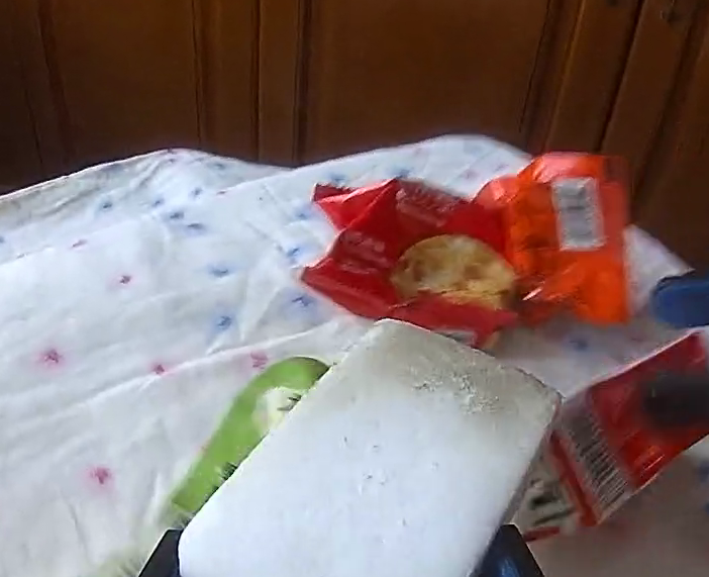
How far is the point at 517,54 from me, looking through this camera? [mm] 679
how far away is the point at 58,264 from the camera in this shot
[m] 0.25
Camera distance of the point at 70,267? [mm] 250
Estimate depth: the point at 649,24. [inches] 24
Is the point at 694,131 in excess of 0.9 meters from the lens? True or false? false
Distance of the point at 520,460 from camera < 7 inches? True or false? true
